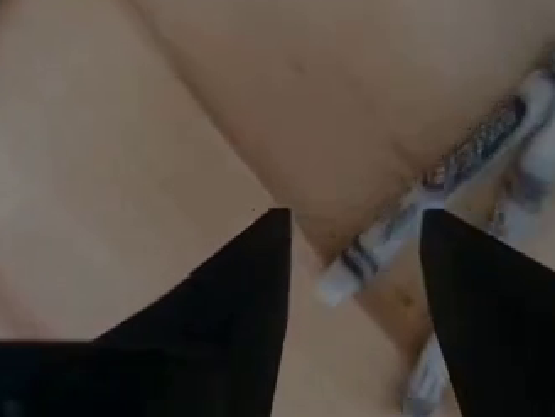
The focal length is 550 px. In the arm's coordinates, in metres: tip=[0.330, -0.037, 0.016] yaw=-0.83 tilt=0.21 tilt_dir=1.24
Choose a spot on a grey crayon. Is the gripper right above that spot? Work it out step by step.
Grey crayon: at (464, 178)
Spot straight below the gripper: (364, 208)
Error right in the picture: about 0.022 m
Error up in the picture: about 0.008 m
Picture right, in the arm's axes = (cos(yaw), sin(yaw)) = (cos(-0.83), sin(-0.83)) = (0.675, -0.738)
Picture up, in the arm's axes = (-sin(yaw), cos(yaw)) = (0.738, 0.675)
Move = error right * picture right + error up * picture up = 0.022 * (0.675, -0.738) + 0.008 * (0.738, 0.675) = (0.021, -0.011) m
New position = tip + move = (0.330, -0.037) + (0.021, -0.011) = (0.351, -0.048) m
Length of the move = sqrt(0.021^2 + (-0.011)^2) = 0.024 m
Lined up (within 0.02 m)? 0.024 >= 0.02, so no
